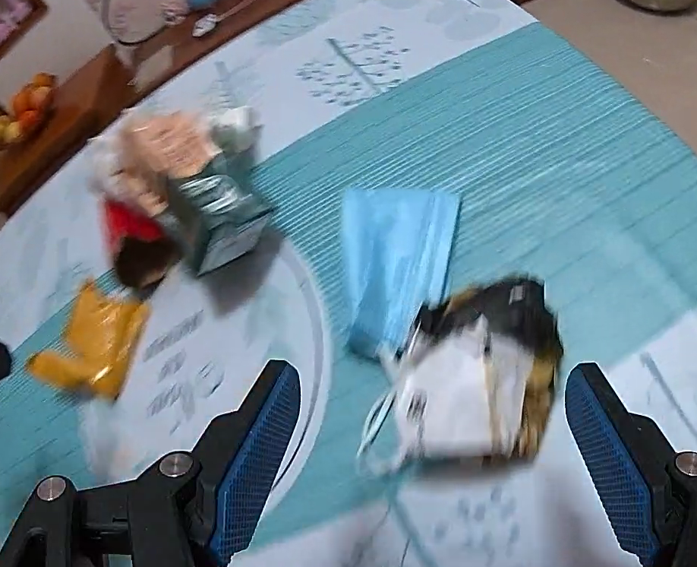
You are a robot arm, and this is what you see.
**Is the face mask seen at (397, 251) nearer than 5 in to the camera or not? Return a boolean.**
false

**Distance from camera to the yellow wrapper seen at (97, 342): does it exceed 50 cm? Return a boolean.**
false

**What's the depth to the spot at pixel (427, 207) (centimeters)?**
25

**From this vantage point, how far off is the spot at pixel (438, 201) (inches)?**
10

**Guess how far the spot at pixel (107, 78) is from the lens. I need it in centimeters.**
119

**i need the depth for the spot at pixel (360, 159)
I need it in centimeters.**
30

